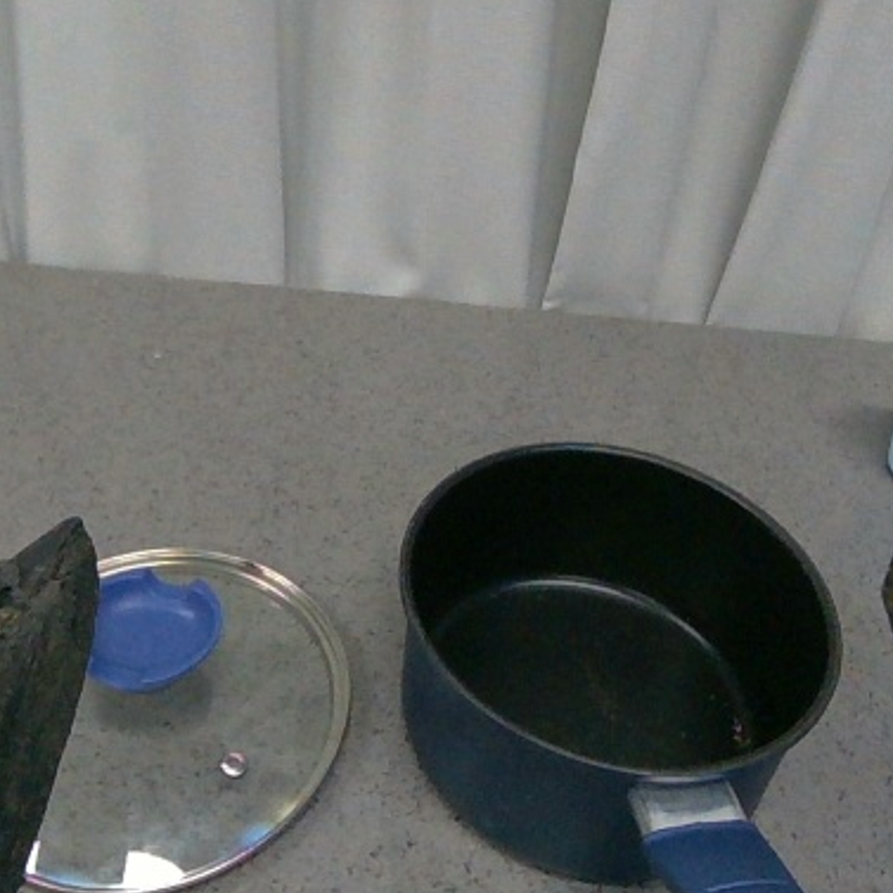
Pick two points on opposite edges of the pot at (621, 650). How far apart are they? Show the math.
Physical size ≈ 17.6 cm
Opposite edges: (604, 883), (630, 450)
Apparent size = √((630 - 604)² + (883 - 450)²) = 434 px
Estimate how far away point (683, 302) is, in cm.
71.4
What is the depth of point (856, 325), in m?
0.715
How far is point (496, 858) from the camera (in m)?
0.356
